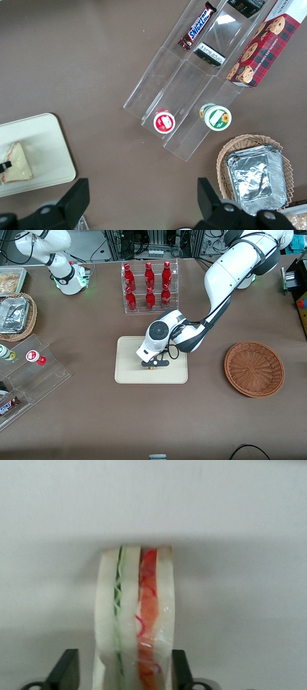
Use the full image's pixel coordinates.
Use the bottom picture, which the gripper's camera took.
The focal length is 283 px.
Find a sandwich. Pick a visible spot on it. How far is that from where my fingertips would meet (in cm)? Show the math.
Where the fingertips would meet: pixel (126, 662), depth ≈ 16.3 cm
Sandwich: pixel (124, 668), depth ≈ 15.9 cm
Ahead = object depth - fingertip depth = 15.9 - 16.3 = -0.4 cm
Right of the fingertips ≈ -0.1 cm
Down from the fingertips ≈ 0.2 cm
Straight-line distance = √(ahead² + right² + down²) = √((-0.4)² + (-0.1)² + 0.2²) = 0.5 cm
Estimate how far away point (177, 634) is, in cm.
22.4
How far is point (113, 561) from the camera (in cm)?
18.9
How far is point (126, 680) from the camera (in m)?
0.160
